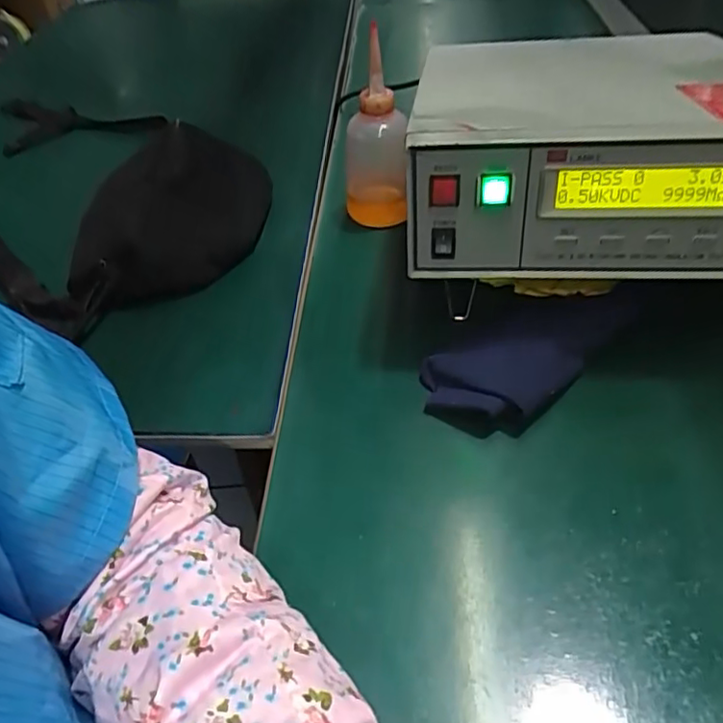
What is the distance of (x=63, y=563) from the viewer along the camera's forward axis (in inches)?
10.06

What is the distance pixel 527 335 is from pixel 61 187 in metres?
0.758

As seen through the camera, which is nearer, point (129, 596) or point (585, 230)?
point (129, 596)

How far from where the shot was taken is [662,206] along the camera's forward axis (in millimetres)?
365

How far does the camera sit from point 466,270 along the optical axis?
40.3 centimetres

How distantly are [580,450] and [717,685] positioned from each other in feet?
0.459

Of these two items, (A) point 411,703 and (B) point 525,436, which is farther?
(B) point 525,436

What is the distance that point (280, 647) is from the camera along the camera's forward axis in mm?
247

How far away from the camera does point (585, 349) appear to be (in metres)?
0.421

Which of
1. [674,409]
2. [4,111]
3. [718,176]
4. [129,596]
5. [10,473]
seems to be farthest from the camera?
[4,111]

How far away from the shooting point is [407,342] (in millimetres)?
727

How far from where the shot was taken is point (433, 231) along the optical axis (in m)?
0.391

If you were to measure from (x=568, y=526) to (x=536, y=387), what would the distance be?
9.1 centimetres

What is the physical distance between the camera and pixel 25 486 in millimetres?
236

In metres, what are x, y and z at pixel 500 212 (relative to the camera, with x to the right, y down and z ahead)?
(0.086, -0.092, 0.377)

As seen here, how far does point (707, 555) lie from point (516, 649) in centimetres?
12.1

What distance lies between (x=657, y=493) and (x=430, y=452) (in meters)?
0.136

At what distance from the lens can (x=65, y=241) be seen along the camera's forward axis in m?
0.921

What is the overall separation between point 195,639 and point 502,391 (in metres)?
0.233

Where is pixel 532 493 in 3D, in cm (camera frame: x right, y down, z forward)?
(10.0, 7.8, 35.8)

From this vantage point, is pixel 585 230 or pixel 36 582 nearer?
pixel 36 582

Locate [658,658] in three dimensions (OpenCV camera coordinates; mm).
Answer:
(141, 141, 291)

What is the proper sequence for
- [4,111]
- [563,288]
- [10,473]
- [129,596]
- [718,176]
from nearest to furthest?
[10,473], [129,596], [718,176], [563,288], [4,111]
